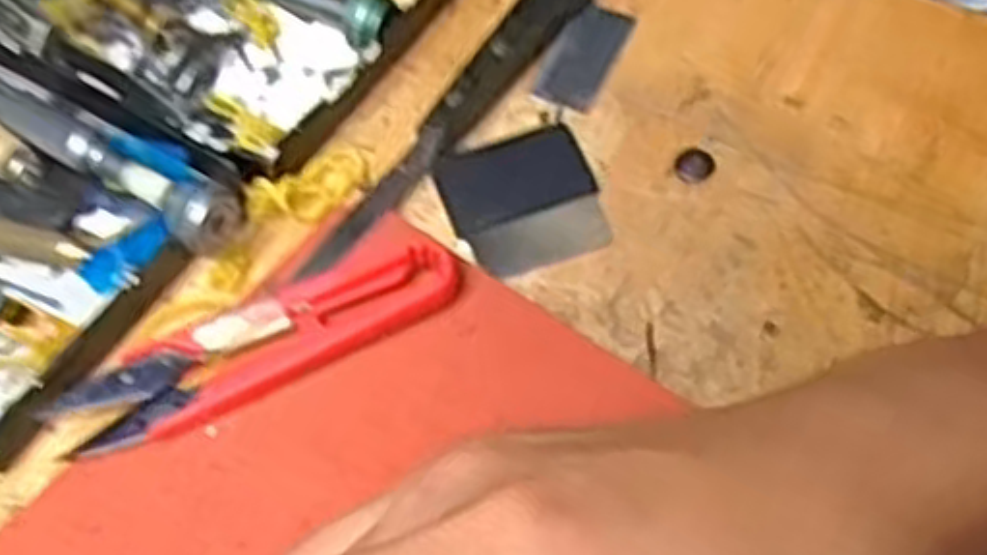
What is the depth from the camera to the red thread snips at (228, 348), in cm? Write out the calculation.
Edge pixels: (71, 453), (462, 274)
Actual size across the view ≈ 10.4 cm
Size in pixels = √((462 - 71)² + (453 - 274)²) = 430 px
Focal length ≈ 1300 px
Distance from the camera = focal length · actual size / size in pixels = 1300 · 10.4 / 430 = 31.4 cm
